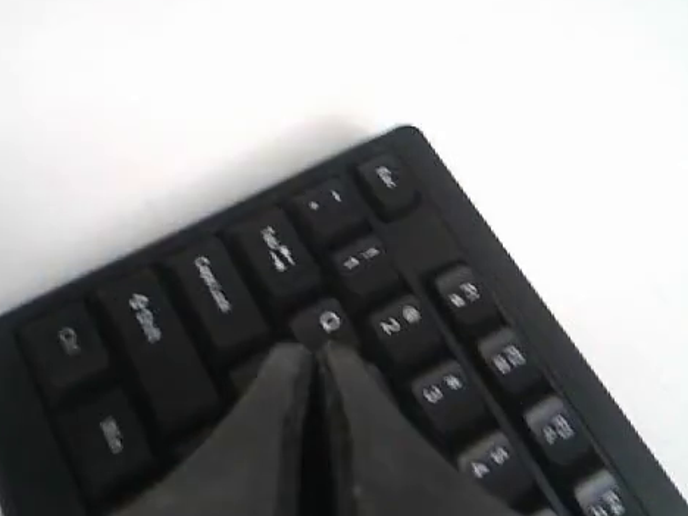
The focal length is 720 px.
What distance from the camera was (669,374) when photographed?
219 millimetres

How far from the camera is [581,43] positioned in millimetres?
260

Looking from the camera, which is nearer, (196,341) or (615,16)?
(196,341)

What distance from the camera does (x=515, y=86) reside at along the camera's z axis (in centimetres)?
24.9

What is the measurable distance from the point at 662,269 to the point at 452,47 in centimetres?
9.9

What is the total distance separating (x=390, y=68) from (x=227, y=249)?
9.3 cm

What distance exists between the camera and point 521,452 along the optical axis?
0.182 meters

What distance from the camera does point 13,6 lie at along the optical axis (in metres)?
0.233

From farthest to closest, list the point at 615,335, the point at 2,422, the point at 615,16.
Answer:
the point at 615,16, the point at 615,335, the point at 2,422

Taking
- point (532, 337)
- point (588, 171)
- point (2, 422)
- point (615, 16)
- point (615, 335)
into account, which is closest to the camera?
point (2, 422)

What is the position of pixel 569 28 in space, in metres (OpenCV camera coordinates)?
(0.080, -0.082, 0.262)

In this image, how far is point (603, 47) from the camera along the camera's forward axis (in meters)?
0.261

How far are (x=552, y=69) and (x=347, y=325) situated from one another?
12.8 cm

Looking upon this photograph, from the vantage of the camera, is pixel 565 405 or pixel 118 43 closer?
pixel 565 405

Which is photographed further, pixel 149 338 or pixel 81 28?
pixel 81 28

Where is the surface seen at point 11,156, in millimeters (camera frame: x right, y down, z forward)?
(-100, -31, 213)

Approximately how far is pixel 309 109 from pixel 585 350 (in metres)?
0.112

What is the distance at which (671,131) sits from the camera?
252 mm

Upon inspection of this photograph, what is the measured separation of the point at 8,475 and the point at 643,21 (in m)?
0.253

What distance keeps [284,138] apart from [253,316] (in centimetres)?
6.9

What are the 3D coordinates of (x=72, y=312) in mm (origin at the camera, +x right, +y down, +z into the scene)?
(-69, 14, 181)

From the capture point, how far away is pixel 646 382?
21.6cm

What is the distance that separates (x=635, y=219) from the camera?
237 mm
